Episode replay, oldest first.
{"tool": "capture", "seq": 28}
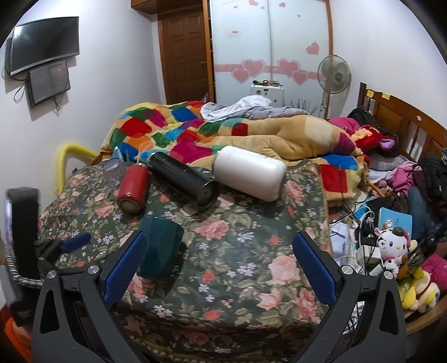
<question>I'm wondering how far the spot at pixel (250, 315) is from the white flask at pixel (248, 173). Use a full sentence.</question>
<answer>The spot at pixel (250, 315) lies at a distance from the white flask at pixel (248, 173) of about 23.5 centimeters.</answer>
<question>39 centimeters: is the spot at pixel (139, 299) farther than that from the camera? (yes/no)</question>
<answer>no</answer>
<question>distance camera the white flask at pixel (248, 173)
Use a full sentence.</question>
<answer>From where the picture was taken, the white flask at pixel (248, 173) is about 30.9 centimeters away.</answer>
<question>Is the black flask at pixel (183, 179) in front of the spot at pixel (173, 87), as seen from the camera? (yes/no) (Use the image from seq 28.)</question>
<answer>yes</answer>
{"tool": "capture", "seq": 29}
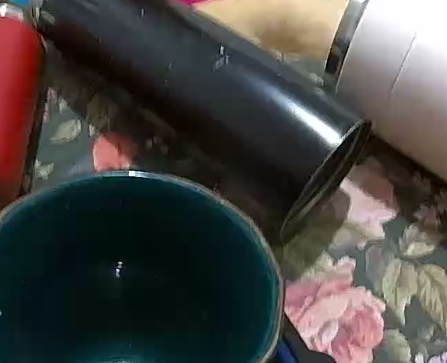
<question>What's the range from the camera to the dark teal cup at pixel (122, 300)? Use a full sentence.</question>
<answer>The camera depth at the dark teal cup at pixel (122, 300) is 12.9 centimeters.</answer>
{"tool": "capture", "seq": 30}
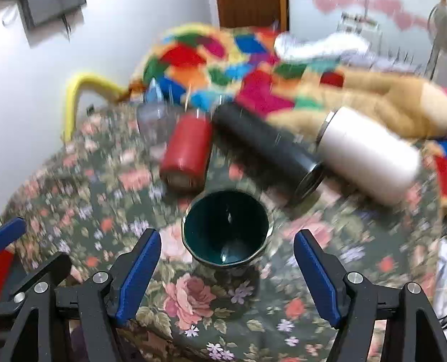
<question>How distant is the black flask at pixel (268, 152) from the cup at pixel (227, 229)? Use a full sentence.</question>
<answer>The cup at pixel (227, 229) and the black flask at pixel (268, 152) sit about 10.7 centimeters from each other.</answer>
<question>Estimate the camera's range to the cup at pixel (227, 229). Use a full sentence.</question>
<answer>The z-distance from the camera to the cup at pixel (227, 229) is 22.1 centimeters.</answer>
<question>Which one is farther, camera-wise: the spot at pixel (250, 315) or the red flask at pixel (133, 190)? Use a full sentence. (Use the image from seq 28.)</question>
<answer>Of the pair the spot at pixel (250, 315) and the red flask at pixel (133, 190), the one farther out is the red flask at pixel (133, 190).</answer>
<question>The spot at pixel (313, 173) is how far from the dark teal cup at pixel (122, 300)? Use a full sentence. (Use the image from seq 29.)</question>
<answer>The dark teal cup at pixel (122, 300) and the spot at pixel (313, 173) are 7.9 centimeters apart.</answer>
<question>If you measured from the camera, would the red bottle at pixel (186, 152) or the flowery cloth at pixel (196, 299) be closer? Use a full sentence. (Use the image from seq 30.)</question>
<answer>Comparing the red bottle at pixel (186, 152) and the flowery cloth at pixel (196, 299), the smaller distance from the camera belongs to the flowery cloth.</answer>
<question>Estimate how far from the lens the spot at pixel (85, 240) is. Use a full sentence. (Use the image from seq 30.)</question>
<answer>The range from the camera to the spot at pixel (85, 240) is 28.0 centimeters.</answer>
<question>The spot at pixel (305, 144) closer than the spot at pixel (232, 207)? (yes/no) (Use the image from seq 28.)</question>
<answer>no</answer>
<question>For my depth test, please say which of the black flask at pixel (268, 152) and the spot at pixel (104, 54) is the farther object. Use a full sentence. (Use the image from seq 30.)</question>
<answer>Between the black flask at pixel (268, 152) and the spot at pixel (104, 54), the greater distance from the camera belongs to the spot at pixel (104, 54).</answer>
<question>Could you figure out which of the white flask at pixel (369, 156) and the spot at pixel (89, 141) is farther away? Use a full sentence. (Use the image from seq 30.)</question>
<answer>Between the spot at pixel (89, 141) and the white flask at pixel (369, 156), the one that lies farther from the camera is the spot at pixel (89, 141).</answer>
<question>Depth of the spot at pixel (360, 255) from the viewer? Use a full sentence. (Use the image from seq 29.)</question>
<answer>The distance from the camera to the spot at pixel (360, 255) is 19.5 centimeters.</answer>
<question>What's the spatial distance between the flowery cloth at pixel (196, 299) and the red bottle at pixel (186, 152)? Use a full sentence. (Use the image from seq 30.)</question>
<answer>The flowery cloth at pixel (196, 299) and the red bottle at pixel (186, 152) are 17.9 centimeters apart.</answer>
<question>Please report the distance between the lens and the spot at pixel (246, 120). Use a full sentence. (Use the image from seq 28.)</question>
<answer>Measured from the camera, the spot at pixel (246, 120) is 78.4 centimeters away.</answer>
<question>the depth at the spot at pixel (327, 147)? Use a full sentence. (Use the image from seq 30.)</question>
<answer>The camera's distance to the spot at pixel (327, 147) comes out to 25.8 centimeters.</answer>
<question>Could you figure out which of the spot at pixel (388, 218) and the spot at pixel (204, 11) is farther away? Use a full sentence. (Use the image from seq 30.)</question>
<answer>Of the two, the spot at pixel (388, 218) and the spot at pixel (204, 11), the farther is the spot at pixel (204, 11).</answer>
